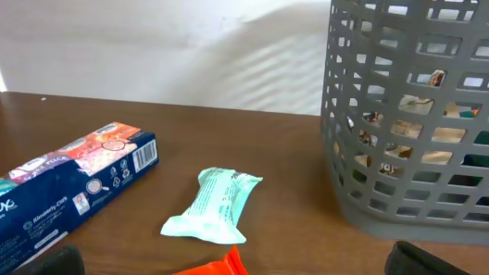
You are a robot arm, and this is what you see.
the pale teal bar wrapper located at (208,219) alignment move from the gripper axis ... Left by 3 centimeters, down by 12 centimeters.
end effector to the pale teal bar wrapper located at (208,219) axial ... 17 centimeters.
